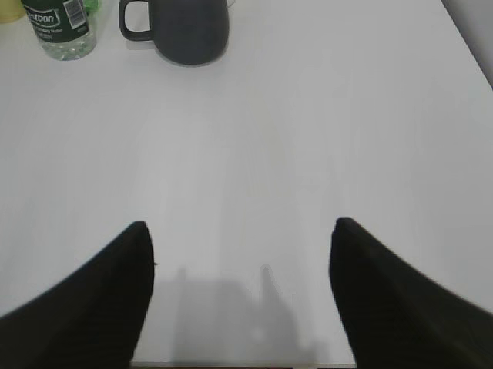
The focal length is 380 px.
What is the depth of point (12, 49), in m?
0.42
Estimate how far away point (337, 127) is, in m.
0.37
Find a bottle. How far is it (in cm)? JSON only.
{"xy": [64, 31], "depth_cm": 38.0}
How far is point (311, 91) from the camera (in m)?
0.40
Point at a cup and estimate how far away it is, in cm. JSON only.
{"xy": [189, 32], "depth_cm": 38.3}
